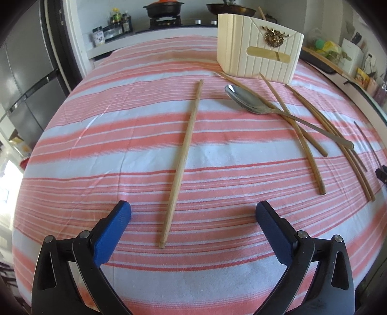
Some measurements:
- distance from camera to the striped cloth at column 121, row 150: 14.2 centimeters
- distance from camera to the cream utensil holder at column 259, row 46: 18.1 centimeters
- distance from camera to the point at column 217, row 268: 8.1 centimeters
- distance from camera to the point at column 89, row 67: 49.9 centimeters
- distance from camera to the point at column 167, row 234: 9.7 centimeters
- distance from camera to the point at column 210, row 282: 7.5 centimeters
